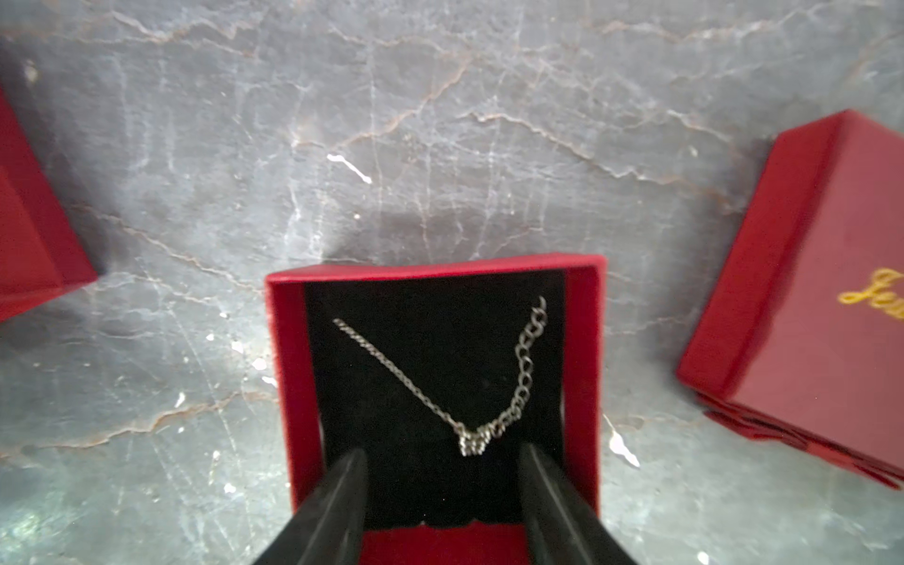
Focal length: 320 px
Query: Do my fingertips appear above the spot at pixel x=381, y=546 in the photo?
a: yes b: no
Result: a
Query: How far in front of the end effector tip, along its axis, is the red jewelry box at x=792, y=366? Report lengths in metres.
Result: 0.011 m.
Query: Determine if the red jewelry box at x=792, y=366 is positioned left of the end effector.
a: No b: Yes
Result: a
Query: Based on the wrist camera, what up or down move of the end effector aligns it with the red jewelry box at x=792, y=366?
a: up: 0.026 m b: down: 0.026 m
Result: a
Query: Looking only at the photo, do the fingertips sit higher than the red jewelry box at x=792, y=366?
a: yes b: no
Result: b
